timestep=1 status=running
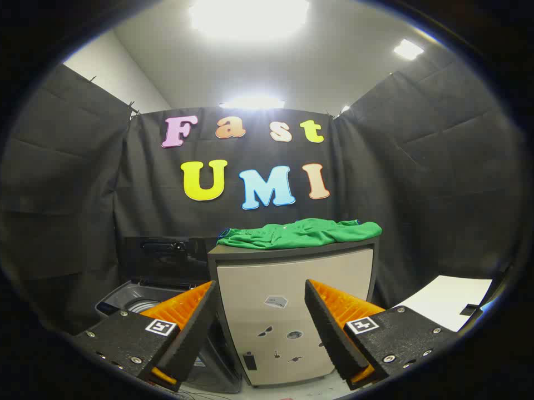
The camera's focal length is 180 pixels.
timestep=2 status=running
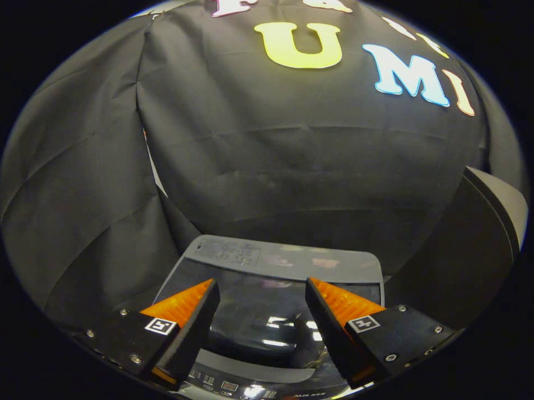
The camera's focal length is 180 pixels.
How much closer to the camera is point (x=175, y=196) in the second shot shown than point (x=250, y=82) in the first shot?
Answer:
156.4 cm
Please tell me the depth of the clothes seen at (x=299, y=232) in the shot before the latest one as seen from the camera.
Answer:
around 44.8 cm
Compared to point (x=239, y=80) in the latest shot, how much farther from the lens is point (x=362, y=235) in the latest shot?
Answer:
around 18.8 cm
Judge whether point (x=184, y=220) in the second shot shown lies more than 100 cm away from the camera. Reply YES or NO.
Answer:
NO
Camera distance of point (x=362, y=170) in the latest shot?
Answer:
around 45.9 cm
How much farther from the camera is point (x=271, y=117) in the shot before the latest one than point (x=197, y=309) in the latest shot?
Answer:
129.1 cm
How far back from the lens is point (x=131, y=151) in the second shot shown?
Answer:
around 42.2 cm
